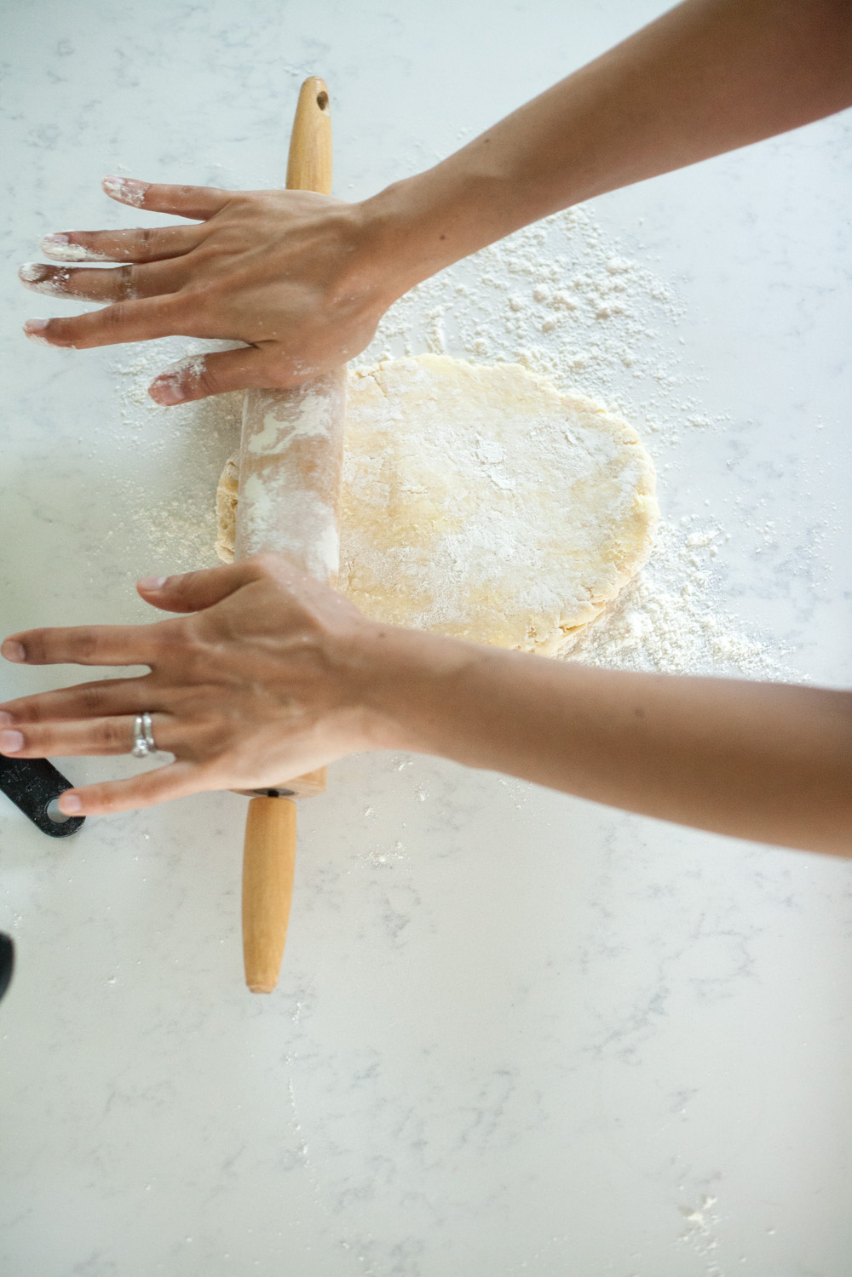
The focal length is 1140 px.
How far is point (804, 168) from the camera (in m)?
0.67
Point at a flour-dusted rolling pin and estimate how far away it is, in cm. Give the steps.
Pixel: (299, 535)
Opposite edges: (267, 988), (312, 76)
Size in pixels = sqrt((312 - 267)^2 + (988 - 76)^2) = 913 px
Real size ≈ 41.0 cm
Depth = focal length * real size / size in pixels = 1140 * 41.0 / 913 = 51.2 cm
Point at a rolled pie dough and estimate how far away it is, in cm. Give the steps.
Pixel: (480, 505)
Opposite edges: (232, 459), (653, 535)
Size in pixels = sqrt((653 - 232)^2 + (535 - 459)^2) = 428 px
Real size ≈ 21.0 cm
Depth = focal length * real size / size in pixels = 1140 * 21.0 / 428 = 55.9 cm
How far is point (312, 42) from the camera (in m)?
0.68
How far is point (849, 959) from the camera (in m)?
0.56
